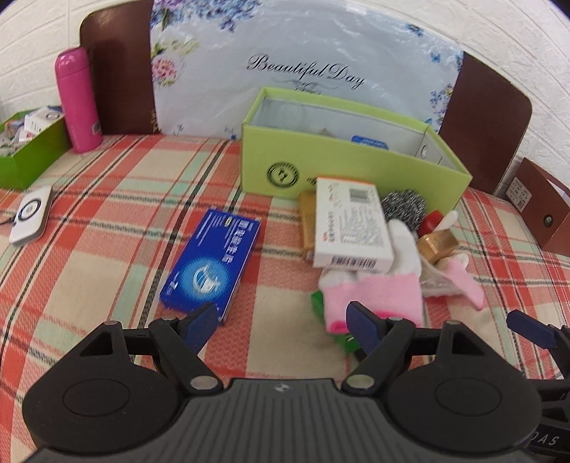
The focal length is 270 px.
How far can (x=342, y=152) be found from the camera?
254mm

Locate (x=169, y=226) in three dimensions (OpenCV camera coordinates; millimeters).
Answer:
(-117, -15, 259)

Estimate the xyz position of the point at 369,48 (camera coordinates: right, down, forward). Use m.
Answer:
(0.126, -0.274, 0.289)

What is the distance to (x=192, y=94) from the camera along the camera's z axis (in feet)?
1.159

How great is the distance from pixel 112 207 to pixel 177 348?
0.264m

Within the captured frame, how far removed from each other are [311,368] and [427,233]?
19.4 centimetres

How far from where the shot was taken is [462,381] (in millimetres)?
50

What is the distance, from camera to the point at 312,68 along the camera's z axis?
321mm

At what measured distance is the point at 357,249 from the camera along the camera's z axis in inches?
7.96

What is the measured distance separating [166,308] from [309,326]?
0.120 meters

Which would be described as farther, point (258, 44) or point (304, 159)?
point (258, 44)

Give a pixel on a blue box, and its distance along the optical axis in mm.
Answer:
(210, 261), 219 mm

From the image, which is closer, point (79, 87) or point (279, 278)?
point (279, 278)

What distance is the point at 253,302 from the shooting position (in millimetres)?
219

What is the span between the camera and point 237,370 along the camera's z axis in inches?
7.03

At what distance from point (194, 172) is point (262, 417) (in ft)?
1.058

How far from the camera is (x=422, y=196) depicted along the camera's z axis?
283 mm

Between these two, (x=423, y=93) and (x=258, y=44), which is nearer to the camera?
(x=258, y=44)
